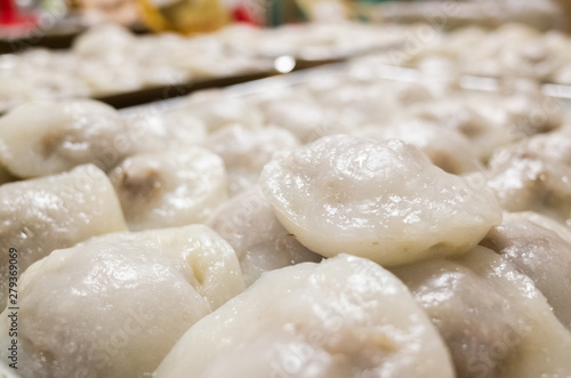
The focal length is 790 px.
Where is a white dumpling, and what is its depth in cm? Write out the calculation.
Position in the image: (375, 201)
Edge pixels: (260, 181), (498, 222)
Size in pixels = sqrt((498 - 260)^2 + (222 - 181)^2) = 242 px
Real size: about 5.2 cm
Depth = focal length * real size / size in pixels = 790 * 5.2 / 242 = 17.0 cm
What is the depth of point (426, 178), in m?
0.17
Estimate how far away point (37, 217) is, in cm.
19.3
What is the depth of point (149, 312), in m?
0.17
